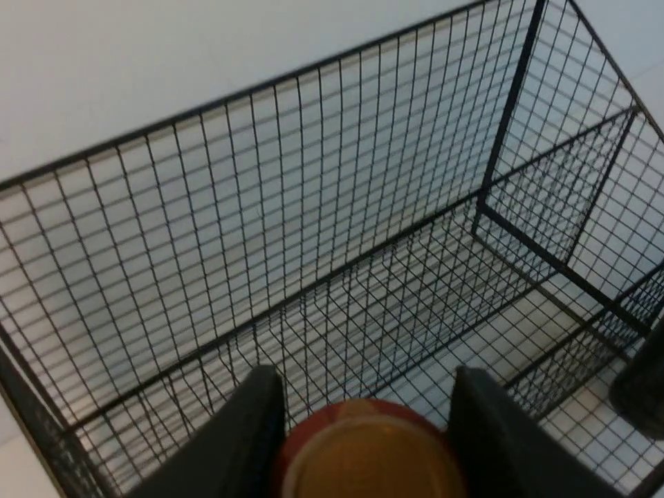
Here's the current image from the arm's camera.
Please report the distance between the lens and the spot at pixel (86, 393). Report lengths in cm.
43.5 centimeters
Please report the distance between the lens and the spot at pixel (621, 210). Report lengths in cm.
60.2 centimeters
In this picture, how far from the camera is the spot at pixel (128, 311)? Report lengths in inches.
15.8 inches
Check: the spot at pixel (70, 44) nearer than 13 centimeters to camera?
nope
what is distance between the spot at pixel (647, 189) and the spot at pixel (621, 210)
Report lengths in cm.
4.6 centimeters
